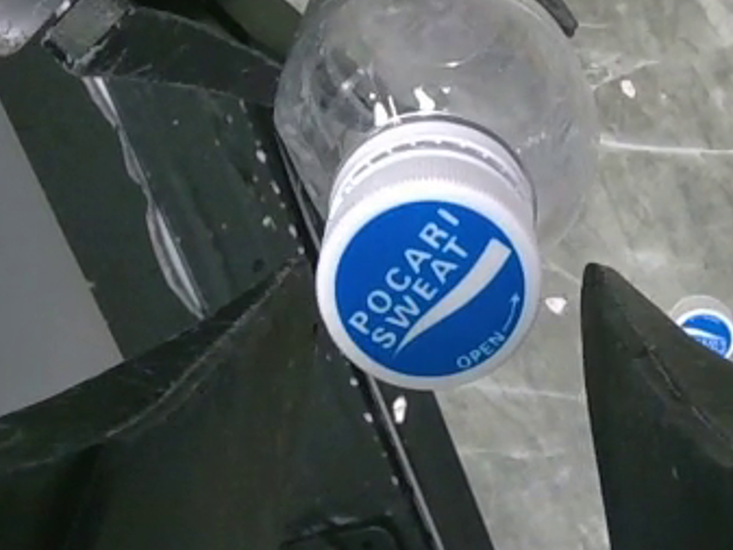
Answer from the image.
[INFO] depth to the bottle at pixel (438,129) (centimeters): 12.3
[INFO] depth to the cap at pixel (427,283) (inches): 4.2
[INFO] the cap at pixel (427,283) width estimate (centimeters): 2.7
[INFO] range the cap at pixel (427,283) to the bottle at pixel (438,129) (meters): 0.025
